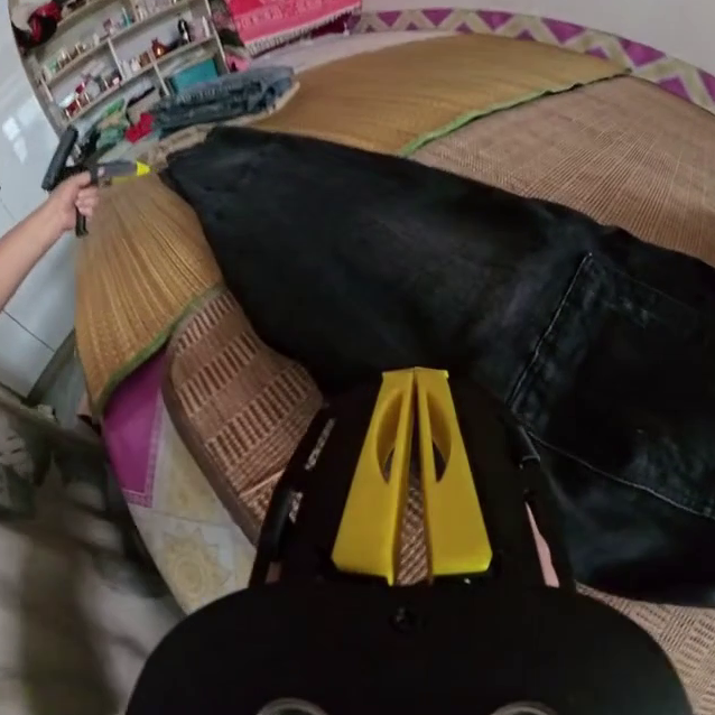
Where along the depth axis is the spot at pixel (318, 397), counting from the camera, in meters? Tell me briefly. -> The spot at pixel (318, 397) appears at a camera distance of 0.293 m.
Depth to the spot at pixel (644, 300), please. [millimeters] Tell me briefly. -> The distance between the lens and the spot at pixel (644, 300) is 225 mm.
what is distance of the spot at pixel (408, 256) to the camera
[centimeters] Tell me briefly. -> The distance between the lens and the spot at pixel (408, 256) is 31.8 cm.
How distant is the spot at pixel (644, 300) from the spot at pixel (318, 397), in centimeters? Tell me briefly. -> The distance from the spot at pixel (318, 397) to the spot at pixel (644, 300) is 33.3 cm.
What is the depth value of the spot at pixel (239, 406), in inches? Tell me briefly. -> The distance between the lens and the spot at pixel (239, 406) is 12.2 in.
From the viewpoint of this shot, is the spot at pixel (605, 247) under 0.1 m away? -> No
